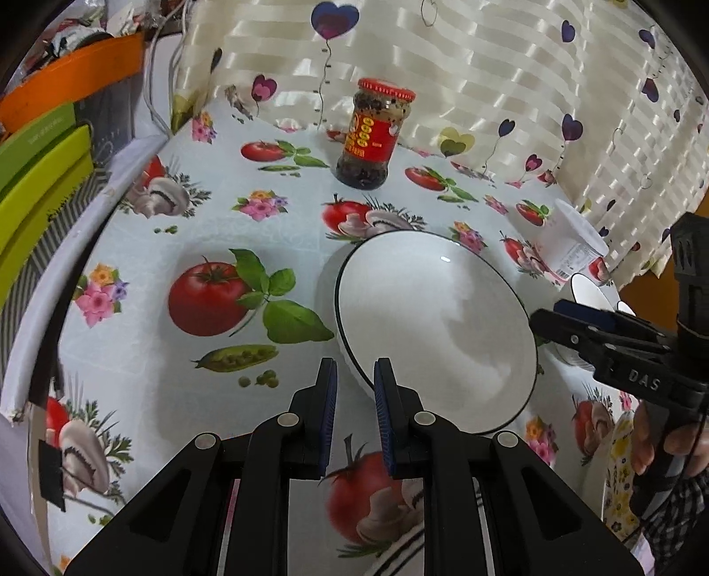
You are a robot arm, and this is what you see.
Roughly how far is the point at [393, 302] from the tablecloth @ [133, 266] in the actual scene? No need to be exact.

About 9 inches

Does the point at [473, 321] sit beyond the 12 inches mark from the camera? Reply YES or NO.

NO

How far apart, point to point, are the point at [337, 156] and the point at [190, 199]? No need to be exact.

About 9 inches

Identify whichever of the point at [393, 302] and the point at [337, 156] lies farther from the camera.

The point at [337, 156]

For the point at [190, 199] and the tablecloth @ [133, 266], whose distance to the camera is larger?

The point at [190, 199]

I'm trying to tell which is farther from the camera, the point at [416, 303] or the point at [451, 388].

The point at [416, 303]

